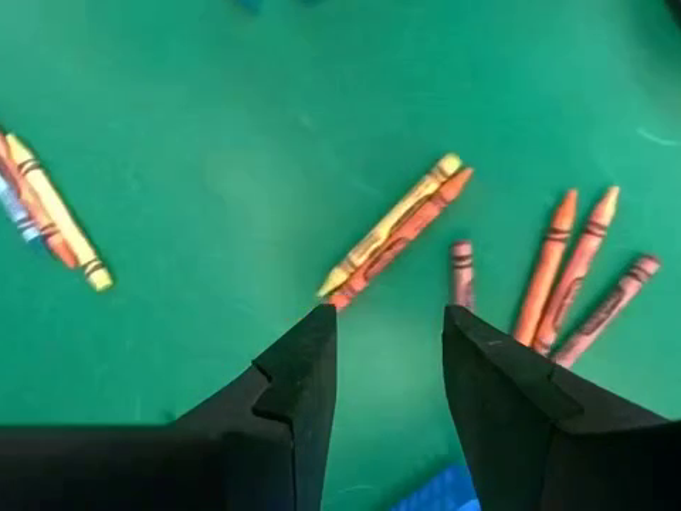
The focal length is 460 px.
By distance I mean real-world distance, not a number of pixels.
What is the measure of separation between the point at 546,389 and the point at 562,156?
0.583 feet

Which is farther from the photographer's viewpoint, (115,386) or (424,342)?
(115,386)

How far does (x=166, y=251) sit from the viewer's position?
0.240 m

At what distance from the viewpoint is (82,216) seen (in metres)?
0.243

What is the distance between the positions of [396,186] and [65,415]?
0.215 metres

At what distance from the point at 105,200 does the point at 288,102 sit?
0.353 ft

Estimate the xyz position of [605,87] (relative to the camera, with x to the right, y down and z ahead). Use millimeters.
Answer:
(124, -79, 210)

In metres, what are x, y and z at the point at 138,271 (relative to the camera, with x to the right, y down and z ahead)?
(-0.104, 0.008, 0.242)

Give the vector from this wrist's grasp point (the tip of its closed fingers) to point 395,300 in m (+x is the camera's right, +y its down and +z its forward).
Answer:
(0.013, 0.005, 0.119)

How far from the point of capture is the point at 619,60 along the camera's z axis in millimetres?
208

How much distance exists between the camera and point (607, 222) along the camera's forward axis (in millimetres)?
208

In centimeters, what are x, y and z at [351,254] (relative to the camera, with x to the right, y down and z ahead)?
(0.5, 0.0, 22.3)

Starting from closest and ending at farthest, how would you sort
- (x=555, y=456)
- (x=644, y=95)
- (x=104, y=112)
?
(x=555, y=456), (x=644, y=95), (x=104, y=112)

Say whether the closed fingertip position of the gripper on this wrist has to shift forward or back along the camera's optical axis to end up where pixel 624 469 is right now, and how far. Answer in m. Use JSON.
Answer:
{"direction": "back", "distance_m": 0.061}

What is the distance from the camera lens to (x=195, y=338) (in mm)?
241

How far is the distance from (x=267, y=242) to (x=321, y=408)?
161mm

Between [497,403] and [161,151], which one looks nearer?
[497,403]

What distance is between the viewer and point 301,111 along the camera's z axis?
0.744ft

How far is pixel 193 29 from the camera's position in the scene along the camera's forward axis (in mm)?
230

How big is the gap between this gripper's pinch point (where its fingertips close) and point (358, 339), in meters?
0.125

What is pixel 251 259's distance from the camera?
23.5 centimetres

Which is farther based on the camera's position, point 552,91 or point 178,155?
point 178,155

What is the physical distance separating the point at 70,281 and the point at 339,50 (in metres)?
0.183

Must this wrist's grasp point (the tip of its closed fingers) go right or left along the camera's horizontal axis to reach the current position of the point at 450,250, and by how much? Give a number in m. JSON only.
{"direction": "right", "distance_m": 0.039}

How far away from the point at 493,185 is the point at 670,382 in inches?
5.01

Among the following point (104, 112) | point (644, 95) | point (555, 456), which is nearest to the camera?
point (555, 456)

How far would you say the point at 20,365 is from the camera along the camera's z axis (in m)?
0.254
